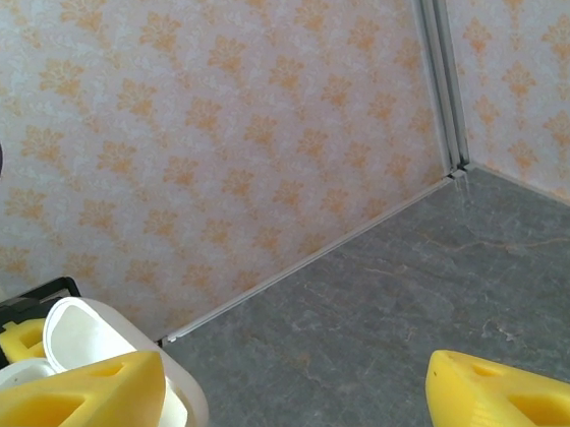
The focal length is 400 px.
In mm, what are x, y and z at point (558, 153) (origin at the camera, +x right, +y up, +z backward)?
(395, 88, -563)

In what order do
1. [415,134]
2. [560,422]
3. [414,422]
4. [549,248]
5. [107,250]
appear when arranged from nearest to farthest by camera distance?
1. [560,422]
2. [414,422]
3. [549,248]
4. [107,250]
5. [415,134]

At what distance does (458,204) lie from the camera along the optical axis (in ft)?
2.133

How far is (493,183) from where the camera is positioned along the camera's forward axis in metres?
0.659

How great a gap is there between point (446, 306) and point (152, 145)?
473mm

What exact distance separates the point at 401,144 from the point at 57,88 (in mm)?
564

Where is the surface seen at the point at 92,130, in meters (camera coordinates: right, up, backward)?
(-0.273, 0.117, -0.569)

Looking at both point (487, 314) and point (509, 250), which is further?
point (509, 250)

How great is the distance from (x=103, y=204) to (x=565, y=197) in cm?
70.0

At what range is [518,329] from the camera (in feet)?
1.433

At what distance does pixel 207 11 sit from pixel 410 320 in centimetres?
50.1

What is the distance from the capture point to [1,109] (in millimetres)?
525

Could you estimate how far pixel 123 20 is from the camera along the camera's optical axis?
1.738 feet

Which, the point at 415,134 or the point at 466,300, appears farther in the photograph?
the point at 415,134

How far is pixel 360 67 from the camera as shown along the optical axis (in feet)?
2.166

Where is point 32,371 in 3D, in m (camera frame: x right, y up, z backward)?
(-0.072, -0.045, -0.113)

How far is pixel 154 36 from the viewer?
54.8 cm

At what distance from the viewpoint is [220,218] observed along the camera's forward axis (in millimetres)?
685

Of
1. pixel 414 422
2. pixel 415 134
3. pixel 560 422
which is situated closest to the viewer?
pixel 560 422

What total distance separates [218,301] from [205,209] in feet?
0.623

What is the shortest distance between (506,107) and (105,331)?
2.212ft

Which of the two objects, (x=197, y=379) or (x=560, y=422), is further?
(x=197, y=379)

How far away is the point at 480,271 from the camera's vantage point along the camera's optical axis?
0.522m
